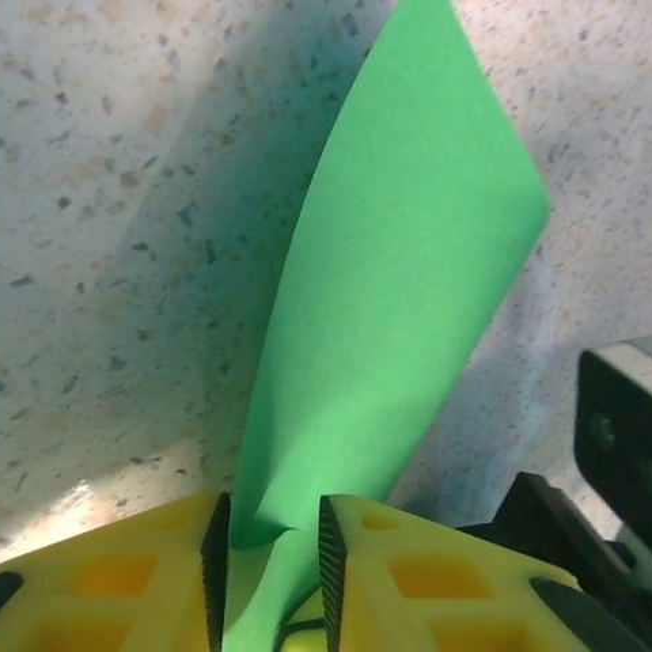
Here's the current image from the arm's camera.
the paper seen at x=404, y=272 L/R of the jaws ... right
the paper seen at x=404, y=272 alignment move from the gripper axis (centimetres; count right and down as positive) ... [2.9, -2.9]
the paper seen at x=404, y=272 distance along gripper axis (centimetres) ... 4.5
